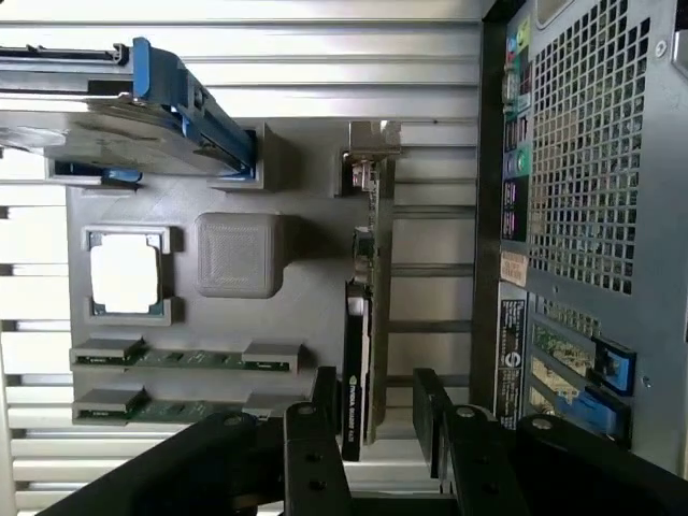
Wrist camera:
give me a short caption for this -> gripper above computer parts
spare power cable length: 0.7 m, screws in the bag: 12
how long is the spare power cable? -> 0.7 m
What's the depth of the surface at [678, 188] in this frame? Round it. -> 12 cm
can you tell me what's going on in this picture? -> a black gripper reaches over a grey board holding computer parts, with a metal computer case off to the right.
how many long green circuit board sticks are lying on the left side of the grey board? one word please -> two
